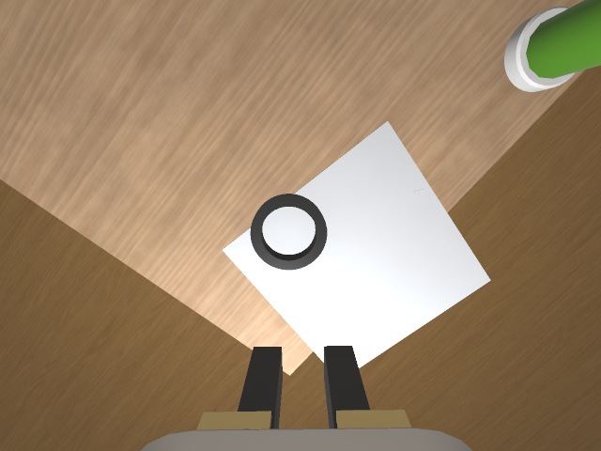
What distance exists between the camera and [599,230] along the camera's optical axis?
1.435 meters

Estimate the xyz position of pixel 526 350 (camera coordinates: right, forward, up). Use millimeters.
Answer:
(1285, 1595, -713)

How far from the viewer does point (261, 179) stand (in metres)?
0.386

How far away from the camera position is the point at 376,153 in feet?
1.253

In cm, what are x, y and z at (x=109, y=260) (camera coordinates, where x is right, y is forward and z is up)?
(-93.3, 136.9, -17.2)

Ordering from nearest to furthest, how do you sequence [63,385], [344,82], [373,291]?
1. [344,82]
2. [373,291]
3. [63,385]

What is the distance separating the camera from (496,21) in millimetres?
351

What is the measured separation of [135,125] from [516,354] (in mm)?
2086

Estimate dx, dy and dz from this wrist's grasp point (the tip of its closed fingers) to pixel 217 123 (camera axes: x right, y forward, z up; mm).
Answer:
(-110, 229, 200)

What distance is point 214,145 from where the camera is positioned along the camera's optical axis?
1.224 feet

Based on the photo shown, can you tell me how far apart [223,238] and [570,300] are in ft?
6.485

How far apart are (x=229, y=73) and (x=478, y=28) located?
318mm

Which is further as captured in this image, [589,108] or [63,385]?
[63,385]

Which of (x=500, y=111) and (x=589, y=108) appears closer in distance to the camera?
(x=500, y=111)

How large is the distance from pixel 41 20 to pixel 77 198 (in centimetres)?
21.2

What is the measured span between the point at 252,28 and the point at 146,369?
1.749 m

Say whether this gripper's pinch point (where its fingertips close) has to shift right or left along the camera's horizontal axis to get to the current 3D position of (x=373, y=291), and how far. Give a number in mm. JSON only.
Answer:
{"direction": "right", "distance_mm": 111}

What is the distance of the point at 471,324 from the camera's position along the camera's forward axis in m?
1.539

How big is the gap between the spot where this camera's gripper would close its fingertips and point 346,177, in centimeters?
29.0

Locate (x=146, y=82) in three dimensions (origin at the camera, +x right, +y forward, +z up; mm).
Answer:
(-193, 352, 180)

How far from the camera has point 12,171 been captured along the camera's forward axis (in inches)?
14.60

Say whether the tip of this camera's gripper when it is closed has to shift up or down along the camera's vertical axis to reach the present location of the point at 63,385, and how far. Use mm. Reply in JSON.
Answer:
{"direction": "down", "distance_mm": 806}

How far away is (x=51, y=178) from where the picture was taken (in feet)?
1.230

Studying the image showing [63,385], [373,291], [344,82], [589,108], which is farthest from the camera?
[63,385]

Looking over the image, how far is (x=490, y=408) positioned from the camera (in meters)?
1.684

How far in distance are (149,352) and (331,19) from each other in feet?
5.610
